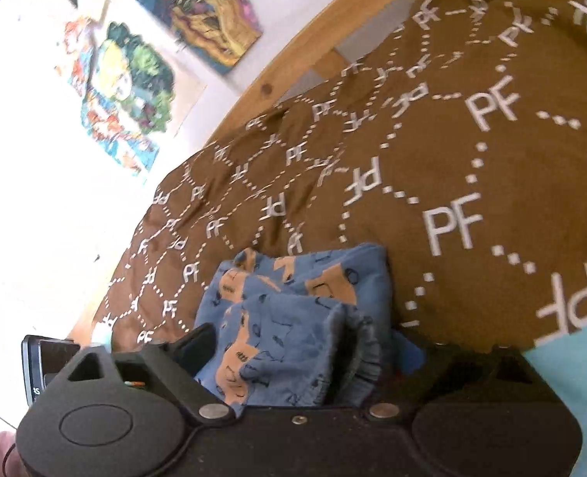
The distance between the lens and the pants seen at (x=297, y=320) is 159 mm.
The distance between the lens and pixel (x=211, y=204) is 453 mm.
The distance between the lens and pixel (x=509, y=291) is 99 mm.
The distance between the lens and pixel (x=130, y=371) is 70 mm.
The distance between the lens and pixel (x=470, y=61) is 142 mm.
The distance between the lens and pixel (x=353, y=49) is 352 mm.
